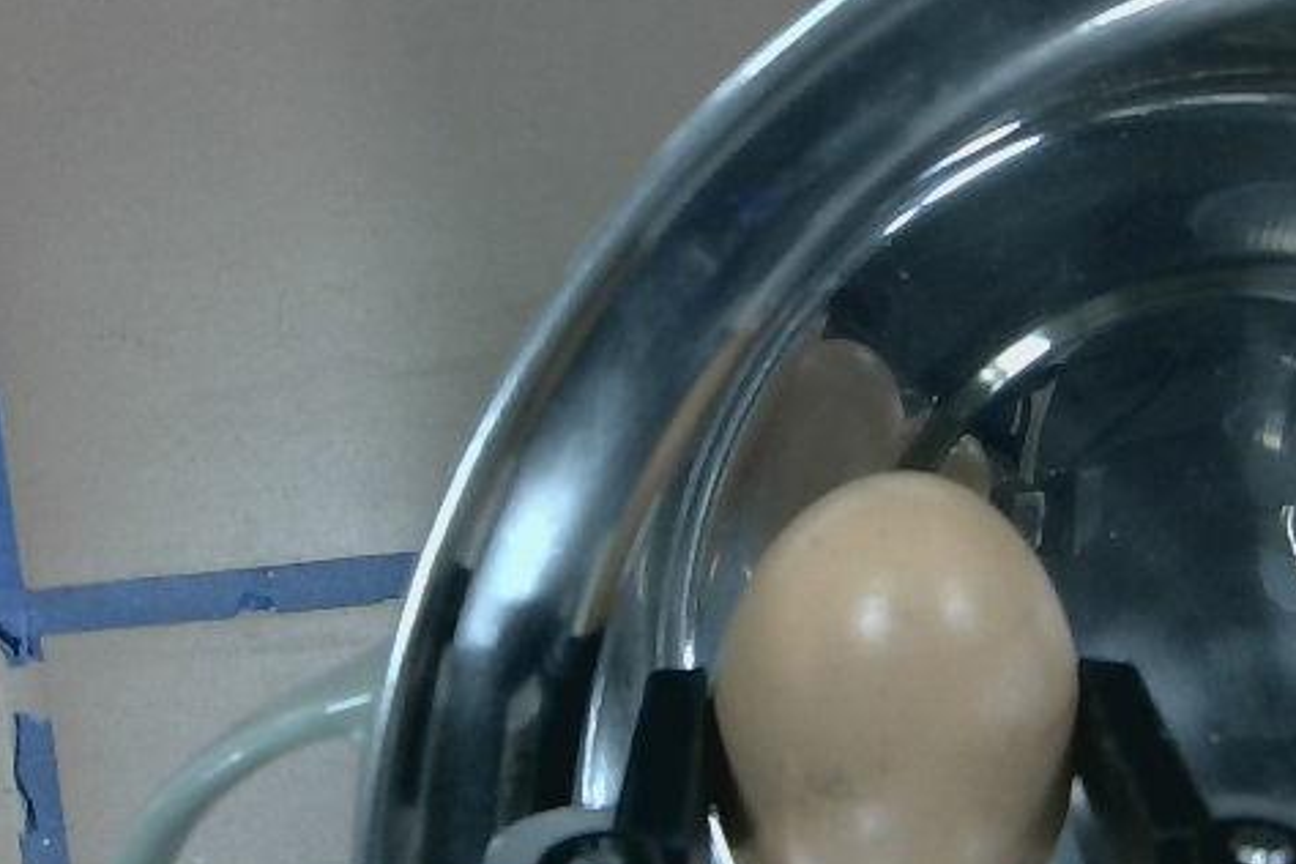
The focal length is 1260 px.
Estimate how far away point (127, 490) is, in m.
0.265
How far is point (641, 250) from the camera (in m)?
0.142
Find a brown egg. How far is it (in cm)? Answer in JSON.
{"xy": [895, 676], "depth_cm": 13.8}
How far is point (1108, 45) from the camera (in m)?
0.156
